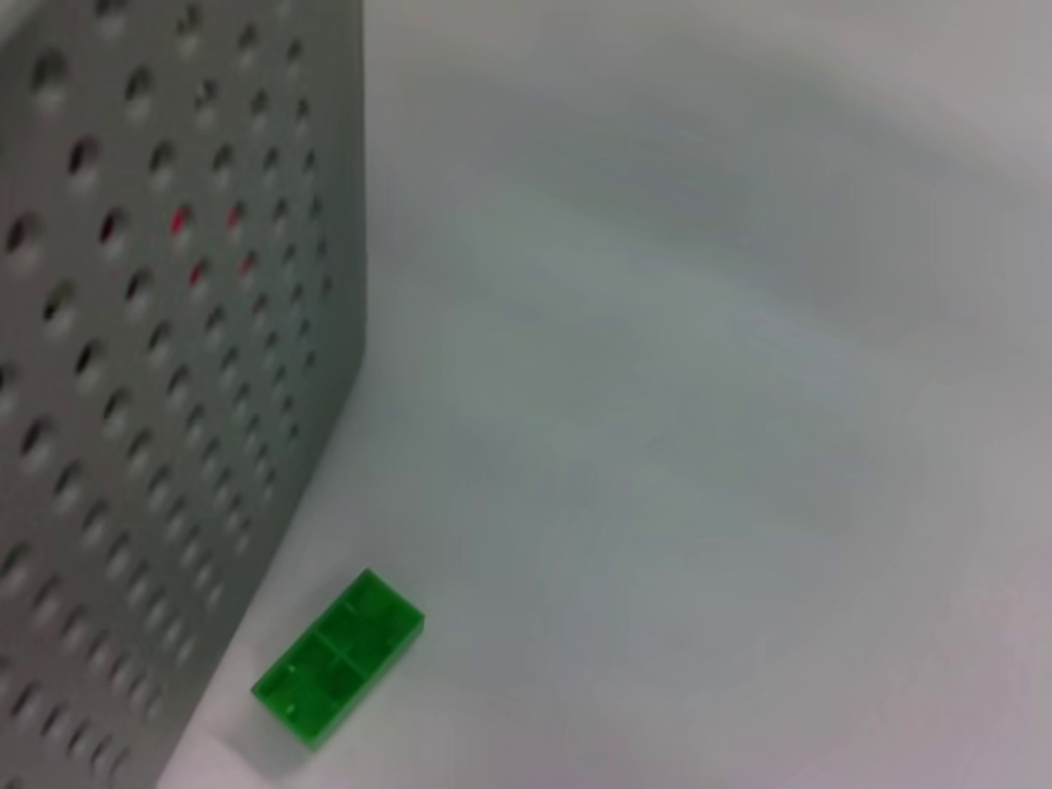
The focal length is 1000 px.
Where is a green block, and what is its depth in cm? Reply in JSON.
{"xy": [337, 656], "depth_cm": 19.2}
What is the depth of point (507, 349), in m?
0.24
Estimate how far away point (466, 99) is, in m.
0.28
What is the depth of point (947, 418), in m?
0.24
